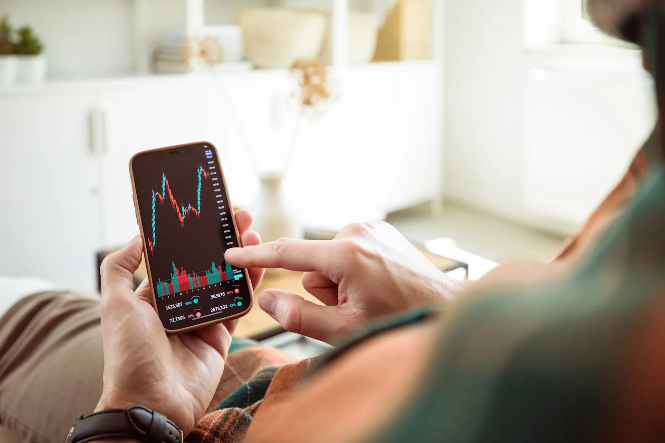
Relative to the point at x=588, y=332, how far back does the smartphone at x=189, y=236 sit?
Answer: Roughly 28.6 centimeters.
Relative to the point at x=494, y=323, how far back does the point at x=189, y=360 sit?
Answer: Roughly 26.3 centimeters.
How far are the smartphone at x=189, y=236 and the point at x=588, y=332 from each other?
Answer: I'd say 37.6 centimeters.
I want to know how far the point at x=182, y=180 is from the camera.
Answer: Maybe 80.9 centimeters.
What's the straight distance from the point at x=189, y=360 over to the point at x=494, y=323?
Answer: I'd say 33.0 centimeters.
